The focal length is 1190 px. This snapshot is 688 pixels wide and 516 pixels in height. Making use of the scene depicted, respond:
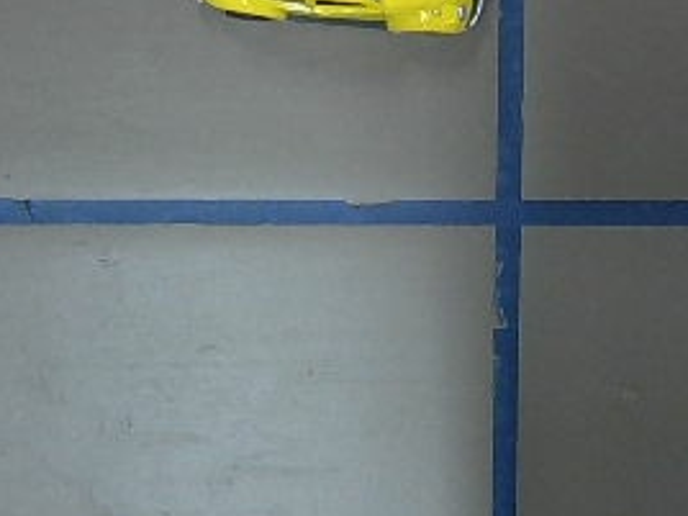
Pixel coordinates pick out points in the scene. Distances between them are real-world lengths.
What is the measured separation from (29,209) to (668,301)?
0.847ft

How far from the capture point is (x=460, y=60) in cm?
46.6

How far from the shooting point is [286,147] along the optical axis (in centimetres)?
47.4

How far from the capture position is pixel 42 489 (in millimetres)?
497

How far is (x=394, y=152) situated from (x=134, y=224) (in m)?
0.108

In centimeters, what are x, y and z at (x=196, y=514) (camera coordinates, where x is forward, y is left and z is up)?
(49.4, 6.1, -10.6)

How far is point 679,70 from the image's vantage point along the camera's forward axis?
459mm

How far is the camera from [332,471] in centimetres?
48.8

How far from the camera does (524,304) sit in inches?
18.67

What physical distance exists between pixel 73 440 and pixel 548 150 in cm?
22.6

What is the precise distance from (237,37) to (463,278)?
131mm

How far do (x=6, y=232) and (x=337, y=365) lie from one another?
14.3 centimetres

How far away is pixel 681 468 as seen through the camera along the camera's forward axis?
477mm

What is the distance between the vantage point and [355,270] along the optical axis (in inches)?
18.80

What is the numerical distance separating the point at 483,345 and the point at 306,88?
0.408 ft

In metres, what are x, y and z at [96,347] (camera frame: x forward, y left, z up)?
(0.488, 0.100, -0.036)

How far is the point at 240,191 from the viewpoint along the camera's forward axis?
18.80 inches

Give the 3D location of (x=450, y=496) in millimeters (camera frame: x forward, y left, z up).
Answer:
(486, -44, -98)
